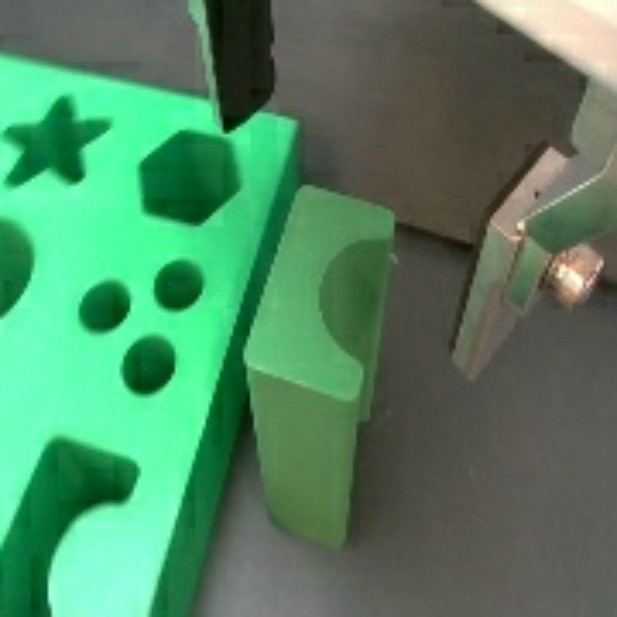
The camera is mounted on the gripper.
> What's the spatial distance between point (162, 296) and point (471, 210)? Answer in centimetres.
about 16.9 centimetres
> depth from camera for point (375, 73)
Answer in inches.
about 11.7 inches
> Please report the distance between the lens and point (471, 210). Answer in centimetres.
about 29.6 centimetres
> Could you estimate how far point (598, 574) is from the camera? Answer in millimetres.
about 226 millimetres
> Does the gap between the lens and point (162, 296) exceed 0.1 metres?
yes
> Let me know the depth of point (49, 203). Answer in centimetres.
about 25.7 centimetres
